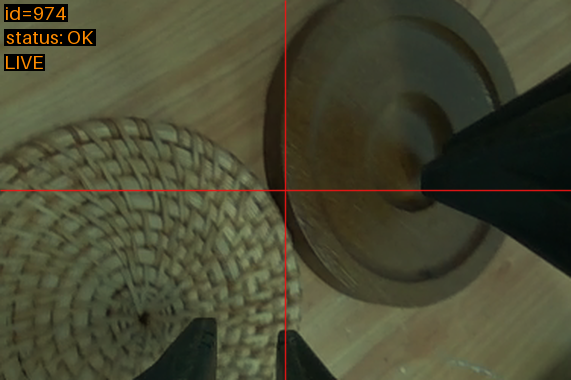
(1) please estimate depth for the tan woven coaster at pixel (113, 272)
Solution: 6.4 in.
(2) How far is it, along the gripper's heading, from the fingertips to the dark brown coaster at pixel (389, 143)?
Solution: 3.1 in.
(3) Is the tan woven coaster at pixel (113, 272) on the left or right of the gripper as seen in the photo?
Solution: Left.
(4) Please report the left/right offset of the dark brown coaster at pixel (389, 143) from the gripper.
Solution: 1.9 in right.
